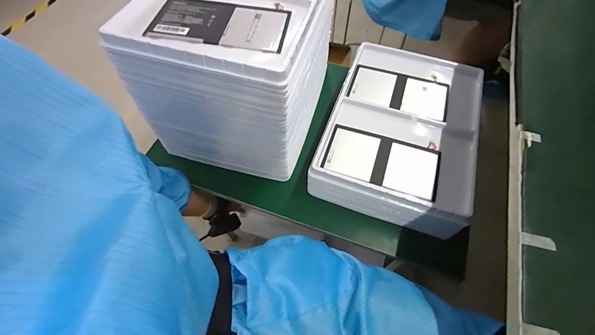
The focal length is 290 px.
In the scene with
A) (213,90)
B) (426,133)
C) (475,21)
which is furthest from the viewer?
(475,21)

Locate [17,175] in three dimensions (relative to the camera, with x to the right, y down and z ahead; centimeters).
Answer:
(-15.4, 0.4, 15.8)

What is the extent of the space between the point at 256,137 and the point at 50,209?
0.926 feet

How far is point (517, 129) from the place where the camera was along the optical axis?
296mm

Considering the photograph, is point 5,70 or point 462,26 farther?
point 462,26

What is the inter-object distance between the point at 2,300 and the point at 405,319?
0.313 metres

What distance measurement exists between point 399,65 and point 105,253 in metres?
0.561

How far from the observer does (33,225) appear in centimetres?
15.3

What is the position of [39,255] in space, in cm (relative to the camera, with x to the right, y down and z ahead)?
(-13.3, 4.5, 14.7)

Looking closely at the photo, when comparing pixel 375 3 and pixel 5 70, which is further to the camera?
pixel 375 3

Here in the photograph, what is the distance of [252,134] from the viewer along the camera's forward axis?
423mm

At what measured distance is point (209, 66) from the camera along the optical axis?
34.0 centimetres

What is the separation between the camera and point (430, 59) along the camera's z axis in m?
0.569

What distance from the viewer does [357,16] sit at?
1523 mm

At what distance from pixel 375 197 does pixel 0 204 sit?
0.396m

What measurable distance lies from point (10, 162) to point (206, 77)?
230 millimetres

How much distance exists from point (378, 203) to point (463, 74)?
1.065 feet

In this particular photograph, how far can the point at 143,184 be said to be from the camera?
0.199 meters

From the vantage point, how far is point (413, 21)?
0.911m

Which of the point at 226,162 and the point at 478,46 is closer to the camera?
the point at 226,162

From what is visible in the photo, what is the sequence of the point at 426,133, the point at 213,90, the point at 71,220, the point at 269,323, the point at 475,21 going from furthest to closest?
1. the point at 475,21
2. the point at 426,133
3. the point at 213,90
4. the point at 269,323
5. the point at 71,220

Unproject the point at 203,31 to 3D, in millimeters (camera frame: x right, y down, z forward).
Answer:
(-120, -174, 367)

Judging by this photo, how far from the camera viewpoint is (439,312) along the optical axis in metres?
0.302
